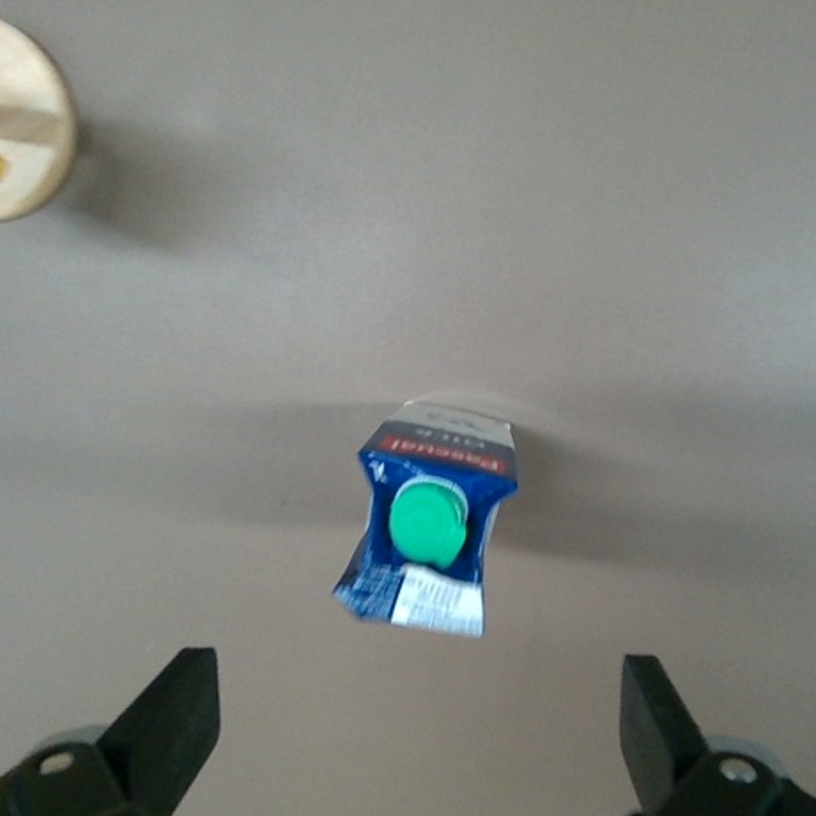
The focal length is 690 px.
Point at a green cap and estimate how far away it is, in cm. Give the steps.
Pixel: (429, 512)
Opposite edges: (420, 561), (437, 483)
Size in the image = √((437 - 420)² + (561 - 483)²) = 80 px
Actual size ≈ 3.3 cm
Depth = focal length · actual size / size in the image = 690 · 3.3 / 80 = 28.5 cm
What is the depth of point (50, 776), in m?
0.101
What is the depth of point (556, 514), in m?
0.493
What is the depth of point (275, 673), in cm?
51.9
